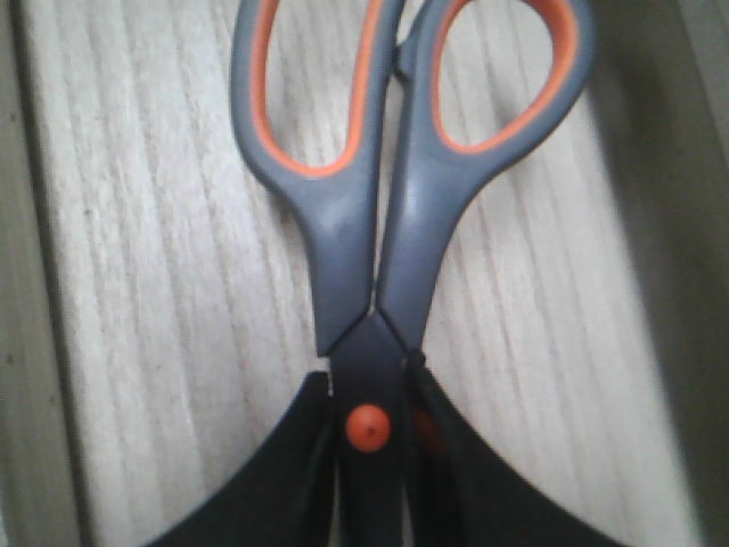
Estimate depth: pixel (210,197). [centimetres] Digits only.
15.5
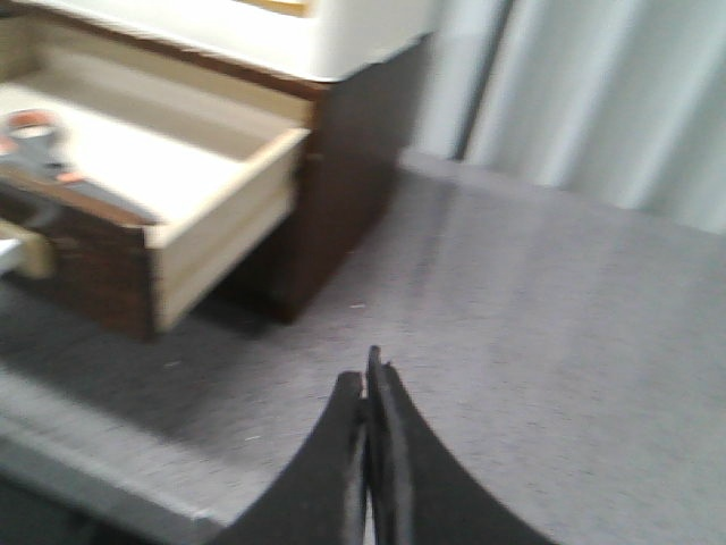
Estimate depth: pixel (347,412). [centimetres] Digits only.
9.2
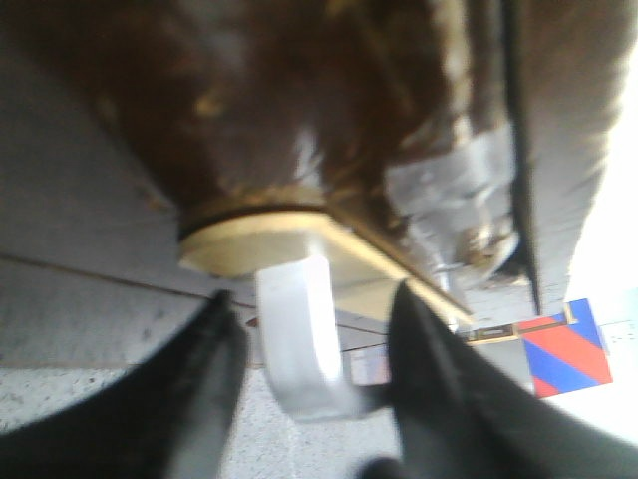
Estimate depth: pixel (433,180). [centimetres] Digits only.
8.3
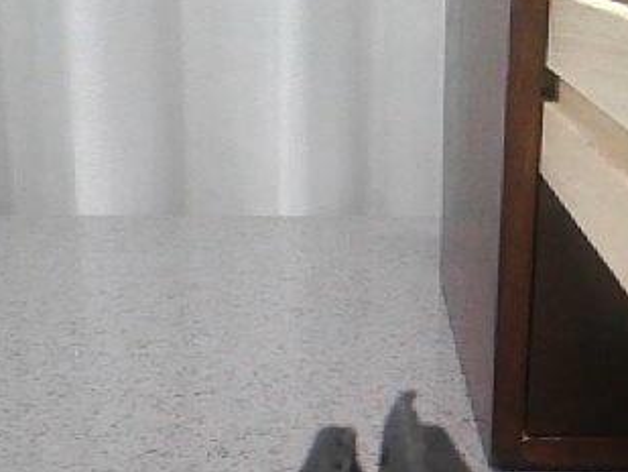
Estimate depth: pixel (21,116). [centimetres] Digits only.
79.9
